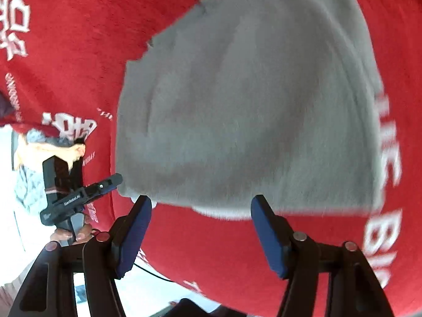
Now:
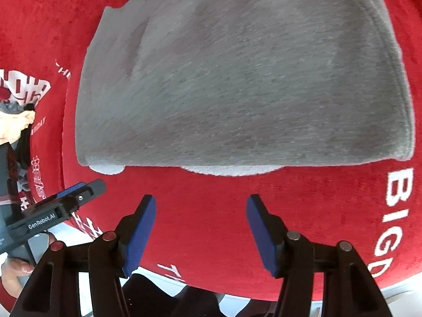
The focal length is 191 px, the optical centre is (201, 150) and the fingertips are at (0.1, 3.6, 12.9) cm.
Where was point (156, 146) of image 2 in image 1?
[172, 188]
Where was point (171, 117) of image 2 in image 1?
[181, 166]
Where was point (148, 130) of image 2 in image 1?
[165, 174]
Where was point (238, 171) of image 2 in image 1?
[232, 214]
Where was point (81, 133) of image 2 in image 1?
[121, 170]
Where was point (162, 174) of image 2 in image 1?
[180, 212]
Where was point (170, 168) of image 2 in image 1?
[185, 208]
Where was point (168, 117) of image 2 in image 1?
[179, 166]
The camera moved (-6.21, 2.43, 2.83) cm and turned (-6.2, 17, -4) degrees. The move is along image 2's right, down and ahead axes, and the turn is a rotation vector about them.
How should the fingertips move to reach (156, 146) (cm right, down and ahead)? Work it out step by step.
Match in image 1: (172, 188)
Lens distortion: small
Without the rotation = (172, 188) rotated by (6.2, -17, 4) degrees = (108, 165)
Shift in x = 108 - 156 = -48 px
Pixels from centre = 108 - 201 = -93 px
Depth = (focal length × move right - pixels from centre × move ahead) / shift = (191 × (-6.21) - (-93) × 2.83) / (-48) = (-1186.11 - (-263.19)) / (-48) = -922.92 / (-48) = 19.2 cm
Right of the camera = (x - centre x) × depth / focal length = (156 - 201) × 19.2 / 191 = -4.5 cm
Down from the camera = (y - centre y) × depth / focal length = (146 - 150) × 19.2 / 191 = -0.4 cm
Offset = (right, down, depth) - fingertips = (-4.5, -0.4, 19.2) - (0.1, 3.6, 12.9) = (-4.6, -4.0, 6.3) cm
Between the fingers? no
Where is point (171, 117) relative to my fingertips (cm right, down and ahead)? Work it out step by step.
Match in image 1: (181, 166)
Lens distortion: small
Without the rotation = (181, 166) rotated by (6.2, -17, 4) degrees = (120, 142)
Shift in x = 120 - 171 = -51 px
Pixels from centre = 120 - 201 = -81 px
Depth = (focal length × move right - pixels from centre × move ahead) / shift = (191 × (-6.21) - (-81) × 2.83) / (-51) = (-1186.11 - (-229.23)) / (-51) = -956.88 / (-51) = 18.8 cm
Right of the camera ≈ -3.1 cm
Down from the camera ≈ -3.3 cm
Offset = (right, down, depth) - fingertips = (-3.1, -3.3, 18.8) - (0.1, 3.6, 12.9) = (-3.2, -6.9, 5.9) cm
Between the fingers? no
